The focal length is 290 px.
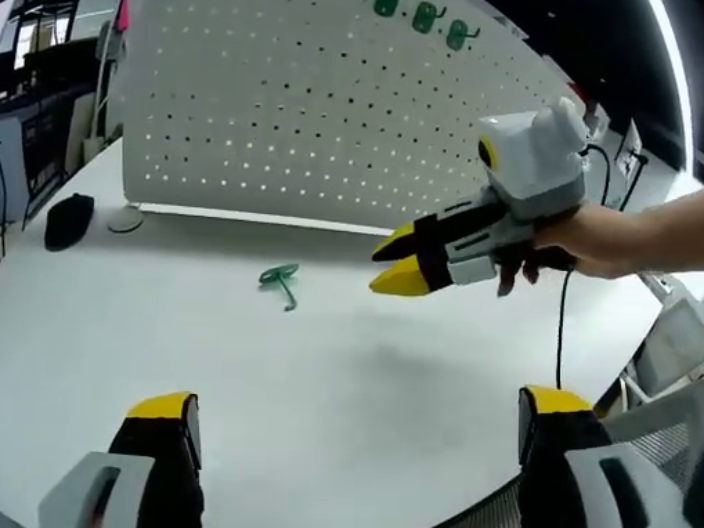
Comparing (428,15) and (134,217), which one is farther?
(134,217)

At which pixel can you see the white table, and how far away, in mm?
(367, 401), 217 mm

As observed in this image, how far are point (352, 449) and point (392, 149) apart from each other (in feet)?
1.118

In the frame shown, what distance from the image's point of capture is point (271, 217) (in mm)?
379

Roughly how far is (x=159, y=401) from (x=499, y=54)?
49.3cm

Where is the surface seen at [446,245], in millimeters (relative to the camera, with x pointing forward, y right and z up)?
(213, 71, 14)

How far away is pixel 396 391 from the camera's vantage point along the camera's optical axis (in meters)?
0.232

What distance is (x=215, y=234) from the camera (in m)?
0.326

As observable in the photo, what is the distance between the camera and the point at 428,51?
28.2cm

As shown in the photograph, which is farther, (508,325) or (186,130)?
(508,325)

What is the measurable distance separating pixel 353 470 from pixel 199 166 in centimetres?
34.8

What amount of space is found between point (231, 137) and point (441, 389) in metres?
0.348

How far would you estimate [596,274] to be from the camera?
18.6cm

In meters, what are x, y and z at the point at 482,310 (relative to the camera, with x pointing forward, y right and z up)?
(0.367, 0.176, -0.063)

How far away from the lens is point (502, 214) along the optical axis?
201mm

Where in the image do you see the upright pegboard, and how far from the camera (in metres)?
[314, 111], 0.305 metres

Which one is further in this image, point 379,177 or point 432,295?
point 379,177

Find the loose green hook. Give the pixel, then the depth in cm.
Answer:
[281, 279], 29.1 cm

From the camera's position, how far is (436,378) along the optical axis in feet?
0.835

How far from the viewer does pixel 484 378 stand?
26.9 centimetres
